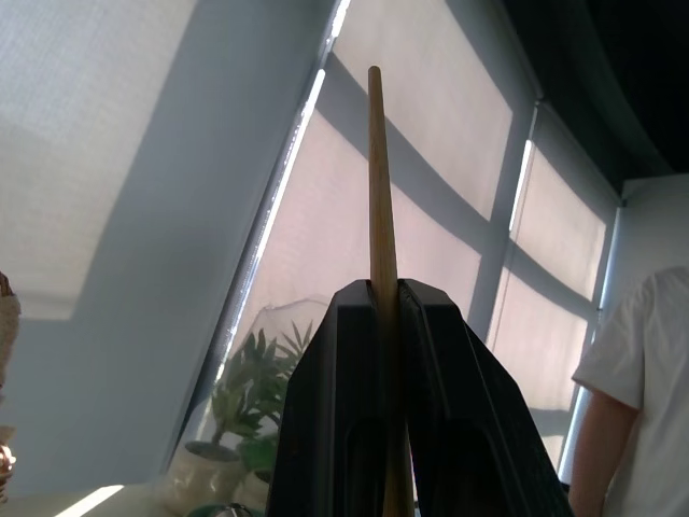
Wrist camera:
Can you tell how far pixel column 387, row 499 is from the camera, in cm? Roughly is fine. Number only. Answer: 7
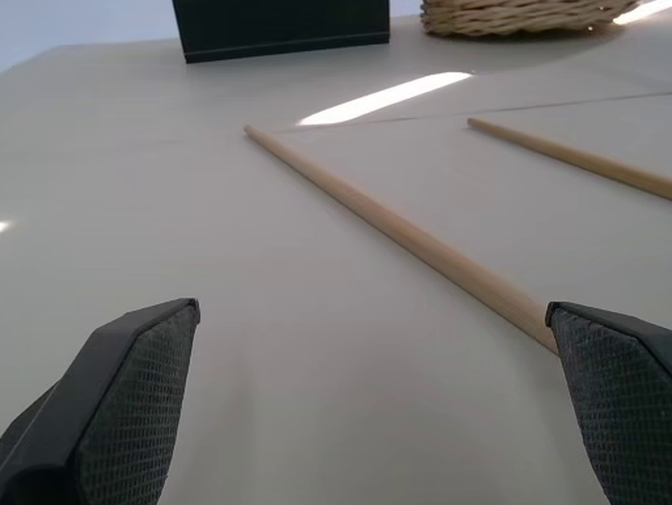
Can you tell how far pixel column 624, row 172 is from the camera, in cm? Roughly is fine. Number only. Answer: 20
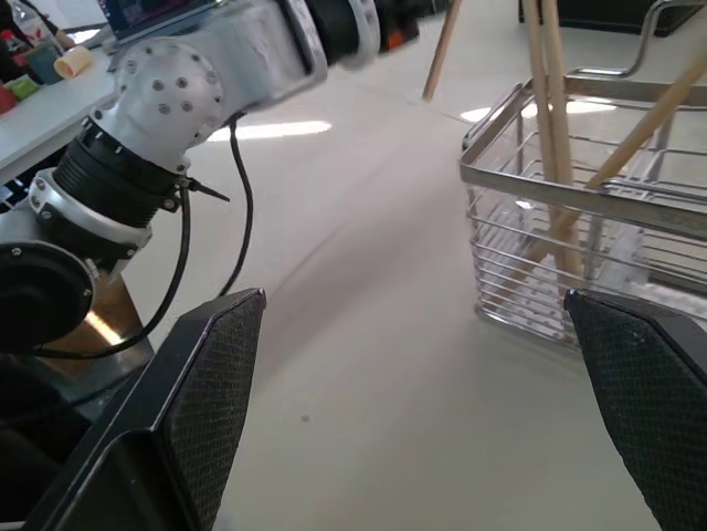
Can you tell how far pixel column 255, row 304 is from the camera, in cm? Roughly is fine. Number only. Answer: 9
